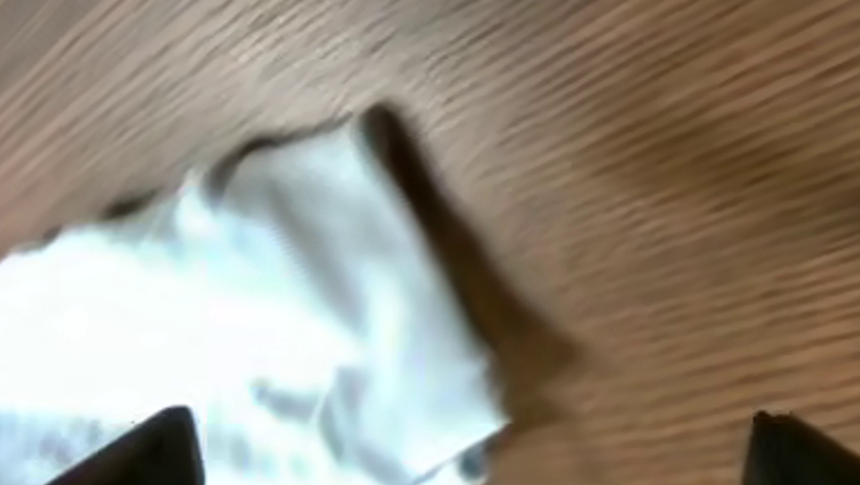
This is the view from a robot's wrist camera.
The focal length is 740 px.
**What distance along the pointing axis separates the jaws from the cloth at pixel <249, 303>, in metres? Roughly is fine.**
I'd say 0.07 m.

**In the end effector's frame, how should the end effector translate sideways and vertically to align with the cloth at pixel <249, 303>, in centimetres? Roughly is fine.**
The gripper should go 6 cm to the left and 3 cm down.

